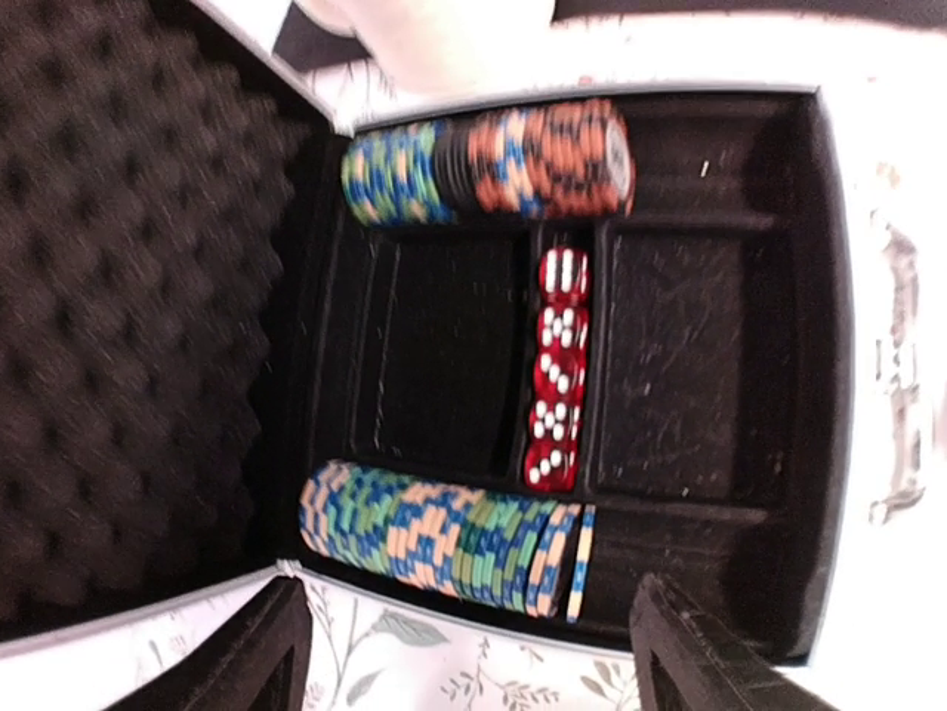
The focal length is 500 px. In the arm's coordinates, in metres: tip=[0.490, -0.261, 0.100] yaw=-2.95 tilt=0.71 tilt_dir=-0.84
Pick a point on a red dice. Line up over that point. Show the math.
Red dice: at (561, 372)
Going straight down, the gripper lands at: (544, 545)
Offset right in the image: about 0.000 m
Offset up in the image: about 0.055 m
Image right, in the arm's axes = (cos(yaw), sin(yaw)) = (cos(-2.95), sin(-2.95)) = (-0.982, -0.190)
Image up, in the arm's axes = (-sin(yaw), cos(yaw)) = (0.190, -0.982)
Move = offset right * image right + offset up * image up = 0.000 * (-0.982, -0.190) + 0.055 * (0.190, -0.982) = (0.010, -0.054) m
New position = tip + move = (0.490, -0.261) + (0.010, -0.054) = (0.500, -0.315) m
Distance to move = sqrt(0.010^2 + (-0.054)^2) = 0.055 m
Lined up before moving (within 0.02 m)? 0.055 >= 0.02, so no
